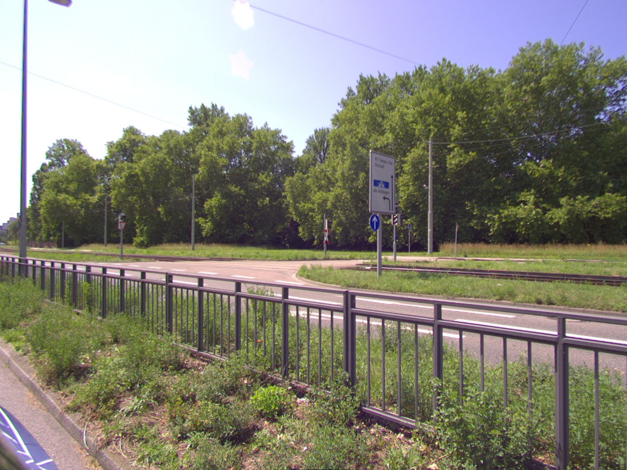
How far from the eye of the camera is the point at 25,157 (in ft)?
38.1

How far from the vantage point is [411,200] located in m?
42.1

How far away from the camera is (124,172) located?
2659 inches

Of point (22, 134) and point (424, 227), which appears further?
point (424, 227)

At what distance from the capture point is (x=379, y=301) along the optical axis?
10.7 meters

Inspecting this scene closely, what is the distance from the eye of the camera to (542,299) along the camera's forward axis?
9.38 meters

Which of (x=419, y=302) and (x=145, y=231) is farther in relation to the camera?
(x=145, y=231)

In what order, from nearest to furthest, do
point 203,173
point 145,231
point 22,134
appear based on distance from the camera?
point 22,134 < point 203,173 < point 145,231

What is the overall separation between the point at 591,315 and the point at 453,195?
36.6m

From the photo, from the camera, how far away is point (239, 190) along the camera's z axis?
6460 centimetres

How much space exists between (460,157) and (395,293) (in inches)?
1279

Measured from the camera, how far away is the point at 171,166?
68421 mm

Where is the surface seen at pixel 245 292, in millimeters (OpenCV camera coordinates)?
(-2076, 1716, 12028)

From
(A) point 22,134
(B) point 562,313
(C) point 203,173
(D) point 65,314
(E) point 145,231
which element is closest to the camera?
(D) point 65,314

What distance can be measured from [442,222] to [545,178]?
10.7 m

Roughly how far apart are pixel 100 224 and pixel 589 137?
8290 centimetres

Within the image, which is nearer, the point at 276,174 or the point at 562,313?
the point at 562,313

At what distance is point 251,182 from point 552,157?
157 feet

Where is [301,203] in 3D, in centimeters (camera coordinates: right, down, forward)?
(-167, -448, 5698)

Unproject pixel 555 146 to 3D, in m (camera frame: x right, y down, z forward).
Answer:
(24.68, -8.76, 39.36)

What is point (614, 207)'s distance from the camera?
1371 inches

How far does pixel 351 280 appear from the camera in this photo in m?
13.9

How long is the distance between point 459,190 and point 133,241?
190 ft
